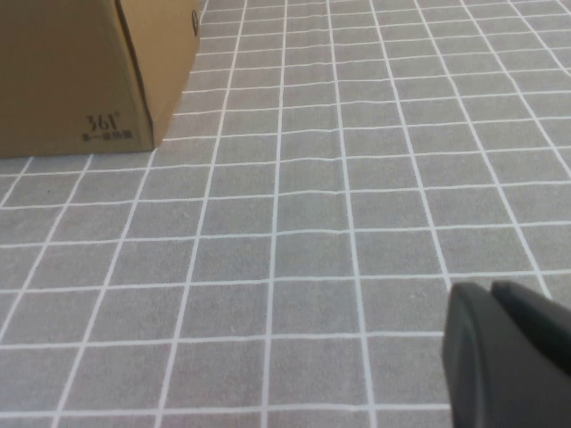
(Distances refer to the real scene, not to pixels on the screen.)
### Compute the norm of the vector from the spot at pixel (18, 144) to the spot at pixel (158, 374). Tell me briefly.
Roughly 245 mm in a straight line.

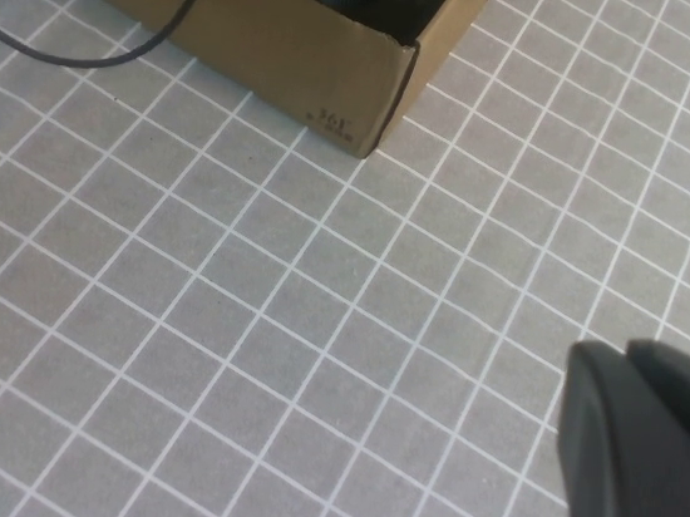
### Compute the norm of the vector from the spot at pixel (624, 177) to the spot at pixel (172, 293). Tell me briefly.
Roughly 354 mm in a straight line.

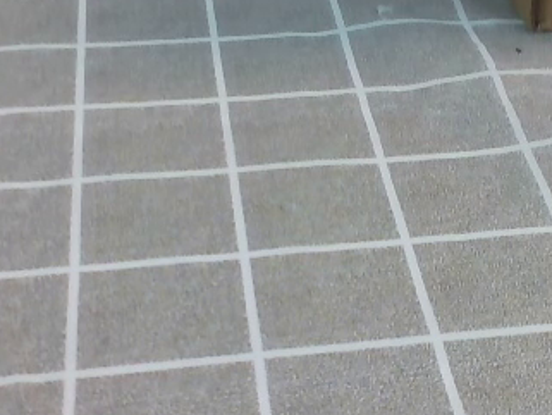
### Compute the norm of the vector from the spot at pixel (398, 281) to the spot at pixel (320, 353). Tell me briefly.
Roughly 35 mm in a straight line.

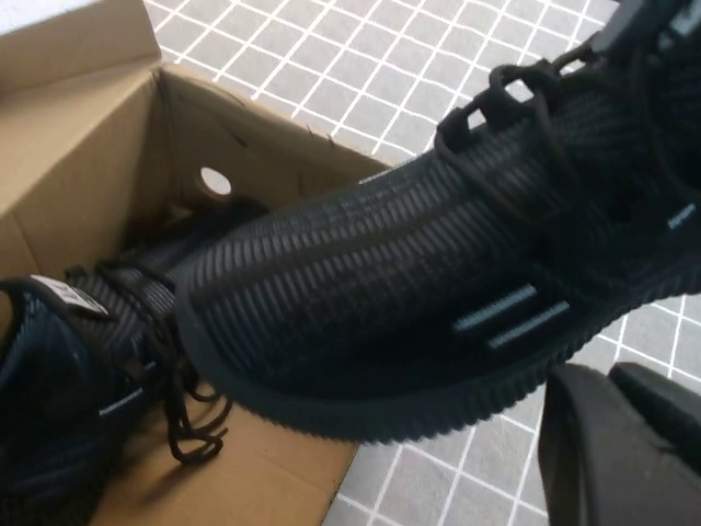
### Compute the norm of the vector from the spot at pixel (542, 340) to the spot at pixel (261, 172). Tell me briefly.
Roughly 279 mm in a straight line.

